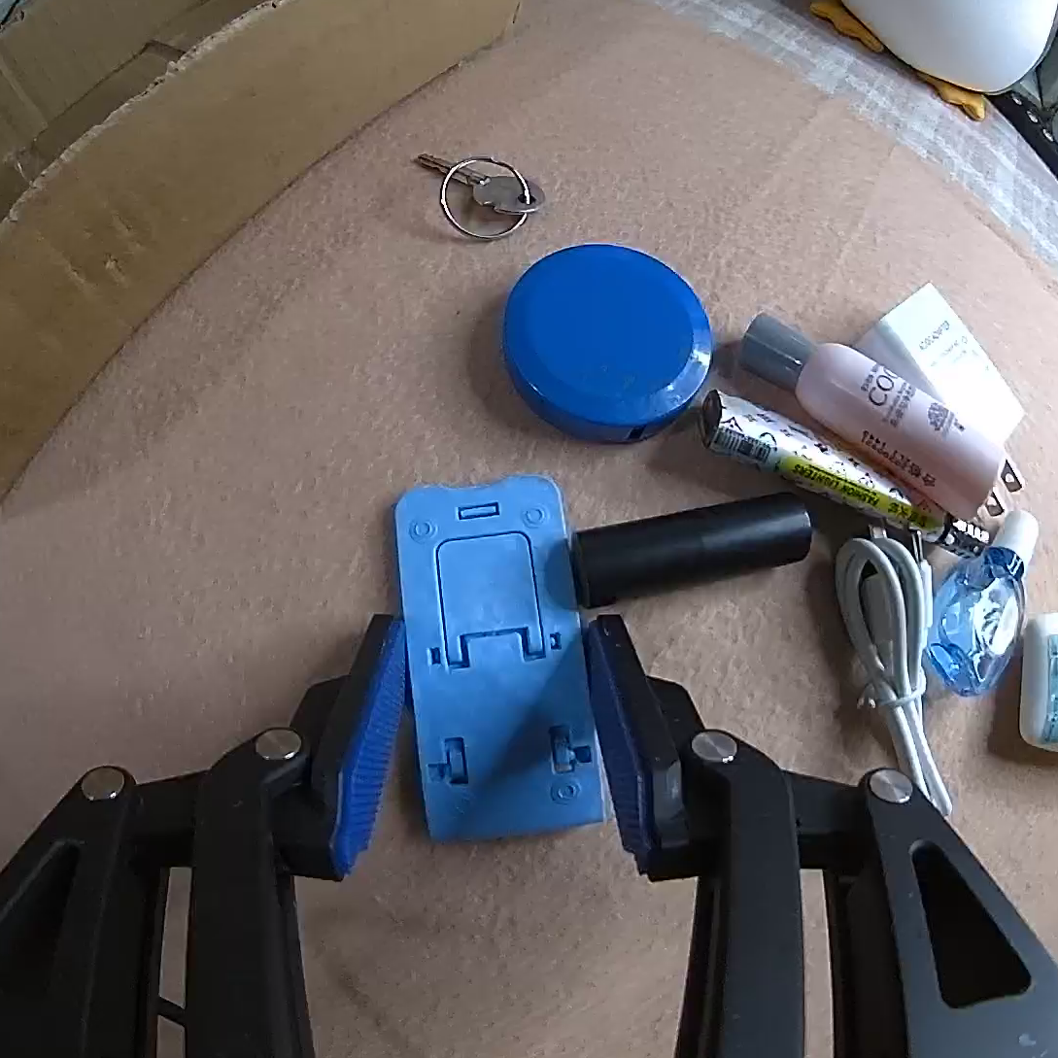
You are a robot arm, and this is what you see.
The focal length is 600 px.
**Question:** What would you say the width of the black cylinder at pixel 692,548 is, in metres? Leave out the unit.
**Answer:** 0.015

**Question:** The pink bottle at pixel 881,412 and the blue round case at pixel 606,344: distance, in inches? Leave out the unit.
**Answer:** 2.6

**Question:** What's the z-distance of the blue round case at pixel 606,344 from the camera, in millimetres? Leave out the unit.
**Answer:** 131

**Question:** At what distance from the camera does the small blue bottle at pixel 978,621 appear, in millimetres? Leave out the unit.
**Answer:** 110

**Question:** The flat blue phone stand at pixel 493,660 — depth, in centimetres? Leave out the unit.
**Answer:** 11.8

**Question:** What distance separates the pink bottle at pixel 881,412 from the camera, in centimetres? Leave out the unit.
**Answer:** 11.3

